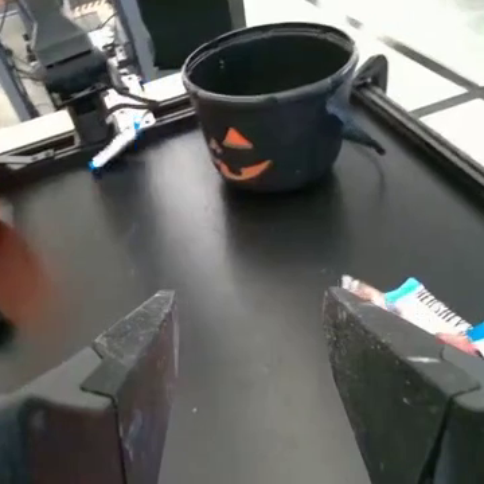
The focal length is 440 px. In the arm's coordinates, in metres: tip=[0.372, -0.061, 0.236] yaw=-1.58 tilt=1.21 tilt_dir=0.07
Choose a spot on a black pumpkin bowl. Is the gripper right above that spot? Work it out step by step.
Black pumpkin bowl: at (277, 100)
Going straight down, the gripper lands: below the image
Error right in the image ≈ 0.034 m
Error up in the image ≈ 0.298 m
Image right, in the arm's axes = (cos(yaw), sin(yaw)) = (cos(-1.58), sin(-1.58)) = (-0.009, -1.000)
Image up, in the arm's axes = (-sin(yaw), cos(yaw)) = (1.000, -0.009)
Move = error right × image right + error up × image up = 0.034 × (-0.009, -1.000) + 0.298 × (1.000, -0.009) = (0.298, -0.037) m
New position = tip + move = (0.372, -0.061) + (0.298, -0.037) = (0.670, -0.098) m
Distance to move = √(0.298² + (-0.037)²) = 0.300 m
Lined up (within 0.02 m)? 0.300 ≥ 0.02, so no
